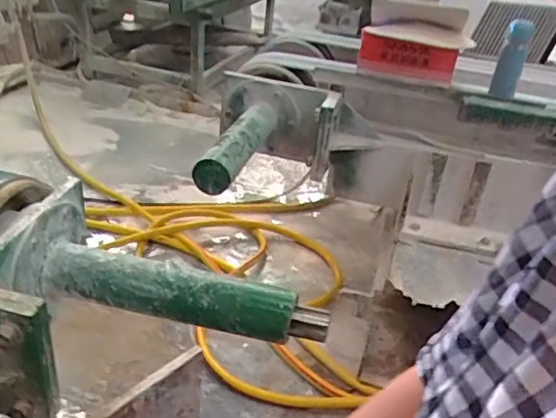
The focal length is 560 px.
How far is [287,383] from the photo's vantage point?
1.578 m

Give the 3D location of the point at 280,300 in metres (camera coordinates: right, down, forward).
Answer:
(0.004, 0.142, 0.866)

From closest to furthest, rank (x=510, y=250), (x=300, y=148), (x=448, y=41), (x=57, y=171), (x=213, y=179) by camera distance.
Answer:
(x=510, y=250)
(x=213, y=179)
(x=448, y=41)
(x=300, y=148)
(x=57, y=171)

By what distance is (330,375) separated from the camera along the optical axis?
1.587 m

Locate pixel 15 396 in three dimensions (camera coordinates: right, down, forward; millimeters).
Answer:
(-358, 254, 756)

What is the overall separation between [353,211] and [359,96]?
0.974 meters

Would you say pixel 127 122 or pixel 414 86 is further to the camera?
pixel 127 122

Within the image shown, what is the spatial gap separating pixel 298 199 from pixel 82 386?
1.409 m

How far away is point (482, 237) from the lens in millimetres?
1537

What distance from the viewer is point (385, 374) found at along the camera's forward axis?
61.43 inches

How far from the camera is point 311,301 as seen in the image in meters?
1.982

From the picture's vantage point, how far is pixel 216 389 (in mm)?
1539

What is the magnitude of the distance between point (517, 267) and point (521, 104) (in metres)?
1.361

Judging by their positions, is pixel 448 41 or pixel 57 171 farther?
pixel 57 171

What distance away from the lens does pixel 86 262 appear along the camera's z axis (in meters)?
0.870

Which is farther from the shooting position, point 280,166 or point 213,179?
point 280,166

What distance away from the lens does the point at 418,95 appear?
1.465 metres

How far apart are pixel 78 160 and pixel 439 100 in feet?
5.429

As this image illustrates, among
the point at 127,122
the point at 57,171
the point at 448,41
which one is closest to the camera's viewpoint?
the point at 448,41

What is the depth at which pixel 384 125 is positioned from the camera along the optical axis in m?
1.484

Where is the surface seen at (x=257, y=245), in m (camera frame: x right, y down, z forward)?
(-0.082, 0.143, 2.175)

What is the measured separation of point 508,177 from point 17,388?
1312 mm

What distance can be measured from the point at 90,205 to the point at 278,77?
98.7 centimetres
